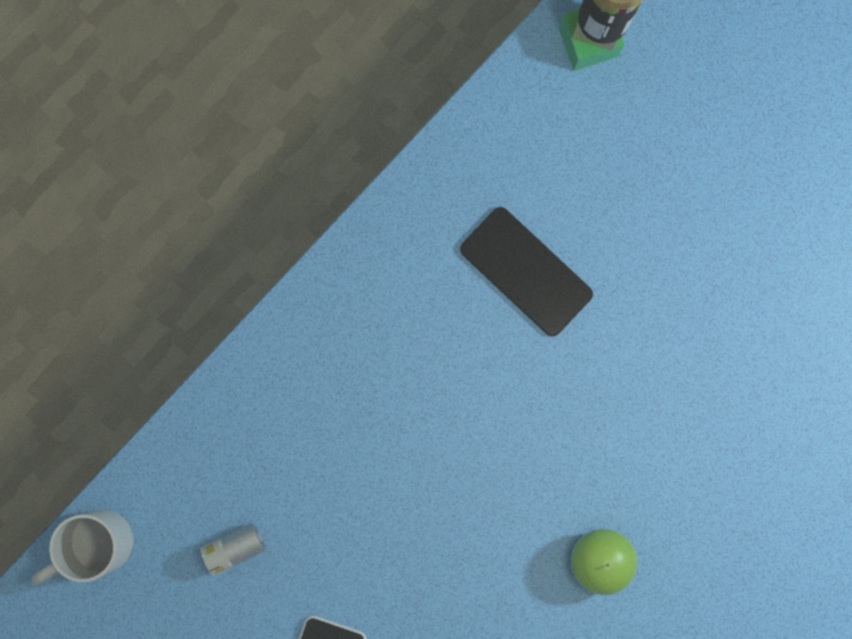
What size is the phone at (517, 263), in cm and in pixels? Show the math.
Physical size ≈ 14.1 cm
Edges: (478, 226), (574, 316)
Apparent size = sqrt((574 - 478)^2 + (316 - 226)^2) = 132 px
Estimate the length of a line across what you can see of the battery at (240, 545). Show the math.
Physical size ≈ 6.5 cm
Edges: (204, 562), (261, 536)
Apparent size = sqrt((261 - 204)^2 + (562 - 536)^2) = 63 px
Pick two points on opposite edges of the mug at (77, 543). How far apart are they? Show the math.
Physical size ≈ 7.1 cm
Edges: (70, 517), (88, 581)
Apparent size = sqrt((88 - 70)^2 + (581 - 517)^2) = 66 px
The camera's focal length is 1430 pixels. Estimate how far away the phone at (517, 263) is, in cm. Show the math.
Distance = focal length * physical size / apparent size = 1430 * 14.1 / 132 = 152.8 cm
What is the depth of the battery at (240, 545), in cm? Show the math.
Distance = focal length * physical size / apparent size = 1430 * 6.5 / 63 = 147.5 cm
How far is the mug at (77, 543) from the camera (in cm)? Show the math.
Distance = focal length * physical size / apparent size = 1430 * 7.1 / 66 = 153.8 cm
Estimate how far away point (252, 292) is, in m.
2.198
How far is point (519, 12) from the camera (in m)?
2.227
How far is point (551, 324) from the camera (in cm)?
153.1
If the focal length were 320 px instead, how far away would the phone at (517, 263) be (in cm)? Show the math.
Distance = focal length * physical size / apparent size = 320 * 14.1 / 132 = 34.2 cm
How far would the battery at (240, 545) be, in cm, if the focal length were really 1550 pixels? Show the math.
Distance = focal length * physical size / apparent size = 1550 * 6.5 / 63 = 159.9 cm
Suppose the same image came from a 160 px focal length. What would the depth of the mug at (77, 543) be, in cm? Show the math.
Distance = focal length * physical size / apparent size = 160 * 7.1 / 66 = 17.2 cm
